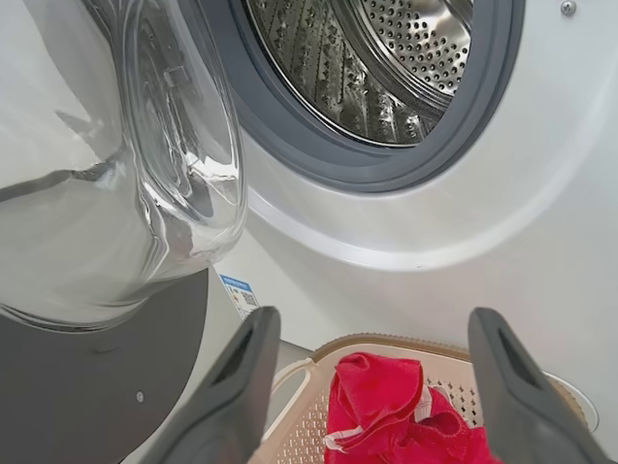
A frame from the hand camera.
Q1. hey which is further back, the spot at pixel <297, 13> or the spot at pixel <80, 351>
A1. The spot at pixel <297, 13>.

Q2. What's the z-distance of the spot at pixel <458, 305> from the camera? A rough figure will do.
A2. 45 centimeters.

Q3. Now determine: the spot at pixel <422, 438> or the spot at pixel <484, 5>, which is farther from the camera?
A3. The spot at pixel <422, 438>.

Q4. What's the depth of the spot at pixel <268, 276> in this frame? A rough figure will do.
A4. 66 centimeters.

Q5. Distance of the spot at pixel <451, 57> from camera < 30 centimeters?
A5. No.

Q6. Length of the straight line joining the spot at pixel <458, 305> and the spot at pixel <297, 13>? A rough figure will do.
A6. 44 centimeters.

